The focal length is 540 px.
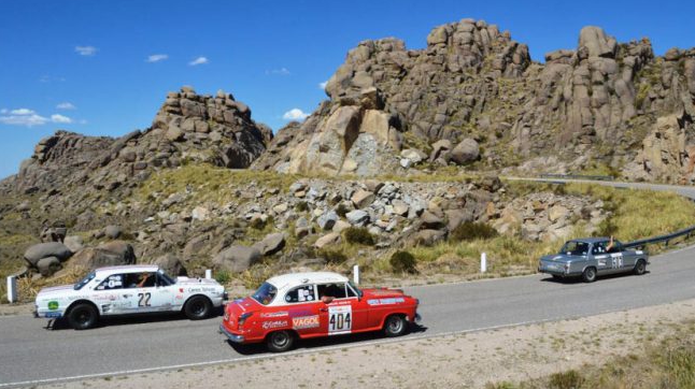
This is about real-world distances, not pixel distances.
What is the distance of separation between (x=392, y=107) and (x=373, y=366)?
6571cm

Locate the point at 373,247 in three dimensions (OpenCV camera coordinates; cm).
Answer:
(174, 350, 3562)

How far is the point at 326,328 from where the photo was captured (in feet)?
41.9

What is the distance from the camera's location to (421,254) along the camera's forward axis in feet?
88.7

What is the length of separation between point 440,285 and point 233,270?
1465 cm

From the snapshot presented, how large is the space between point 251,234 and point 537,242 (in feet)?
70.1

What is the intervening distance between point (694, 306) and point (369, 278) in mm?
11319

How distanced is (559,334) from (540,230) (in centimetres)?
2366

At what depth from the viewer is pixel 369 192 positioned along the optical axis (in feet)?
148

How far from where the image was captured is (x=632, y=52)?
2663 inches

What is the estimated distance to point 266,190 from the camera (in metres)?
49.5

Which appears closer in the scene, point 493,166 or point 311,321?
point 311,321

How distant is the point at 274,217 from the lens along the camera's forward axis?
45.3 meters

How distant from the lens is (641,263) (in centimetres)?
2035

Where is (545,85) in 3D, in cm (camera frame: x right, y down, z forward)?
(2680, -1474, 7190)

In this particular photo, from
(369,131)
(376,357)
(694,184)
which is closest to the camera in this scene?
(376,357)

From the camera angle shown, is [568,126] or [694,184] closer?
[694,184]

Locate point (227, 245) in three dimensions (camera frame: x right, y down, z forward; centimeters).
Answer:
(-861, 367, 3925)

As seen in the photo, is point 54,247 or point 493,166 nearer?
point 54,247

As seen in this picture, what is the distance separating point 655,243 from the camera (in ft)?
85.0

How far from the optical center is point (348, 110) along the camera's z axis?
59.9m

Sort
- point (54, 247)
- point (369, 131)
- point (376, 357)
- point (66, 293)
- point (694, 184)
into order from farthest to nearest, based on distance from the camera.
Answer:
point (369, 131)
point (694, 184)
point (54, 247)
point (66, 293)
point (376, 357)

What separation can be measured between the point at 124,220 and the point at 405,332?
150 feet
